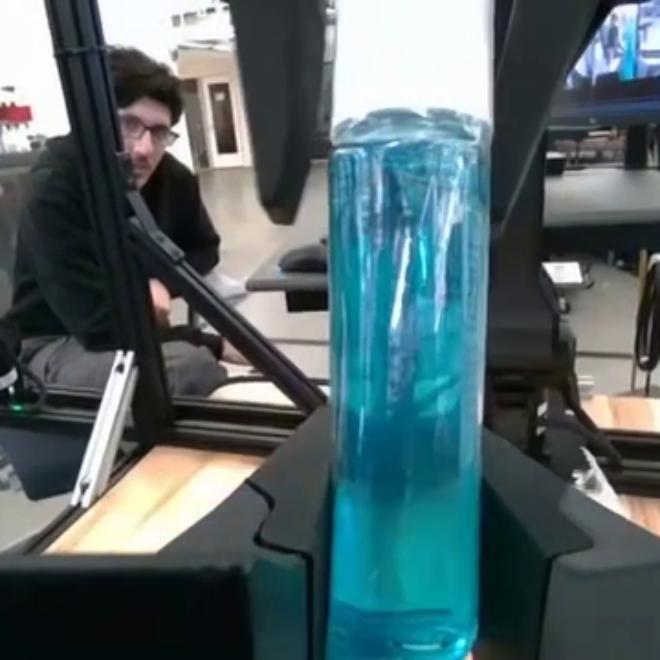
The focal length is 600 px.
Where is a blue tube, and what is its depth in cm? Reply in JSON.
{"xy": [411, 180], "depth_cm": 7.5}
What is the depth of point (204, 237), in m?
1.562
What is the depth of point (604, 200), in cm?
94.5
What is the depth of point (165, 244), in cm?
55.3
